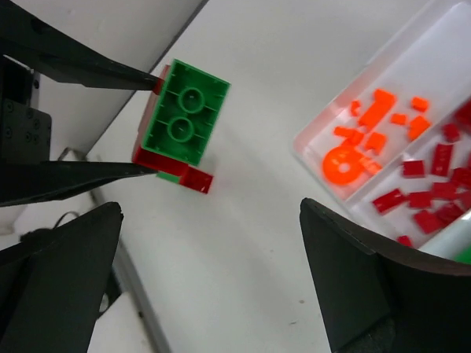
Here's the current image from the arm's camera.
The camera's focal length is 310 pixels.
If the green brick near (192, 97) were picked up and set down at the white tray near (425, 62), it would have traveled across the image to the right.
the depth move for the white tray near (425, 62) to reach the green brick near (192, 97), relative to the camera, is closer
